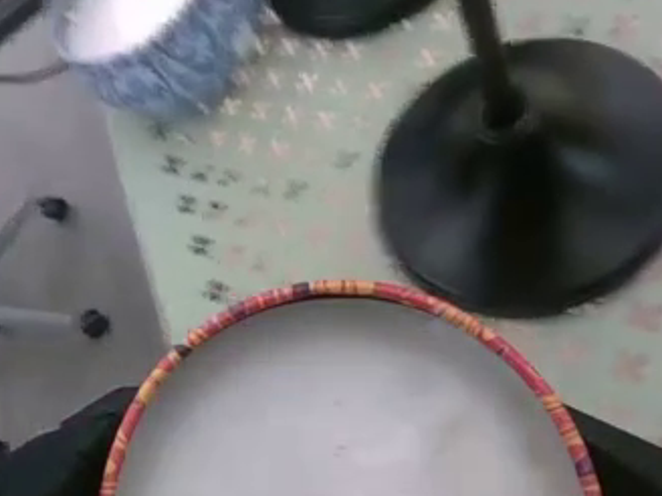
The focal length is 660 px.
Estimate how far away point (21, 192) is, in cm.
177.6
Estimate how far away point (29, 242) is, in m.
1.697
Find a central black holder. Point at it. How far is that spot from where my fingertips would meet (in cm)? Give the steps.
Where the fingertips would meet: at (333, 419), depth: about 10.9 cm
Central black holder: at (533, 172), depth: about 13.4 cm
Ahead = object depth - fingertip depth = 13.4 - 10.9 = 2.5 cm
Right of the fingertips: about 4.4 cm
Down from the fingertips: about -4.6 cm
Total distance = sqrt(ahead^2 + right^2 + down^2) = sqrt(2.5^2 + 4.4^2 + (-4.6)^2) = 6.8 cm
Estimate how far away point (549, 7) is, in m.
0.163
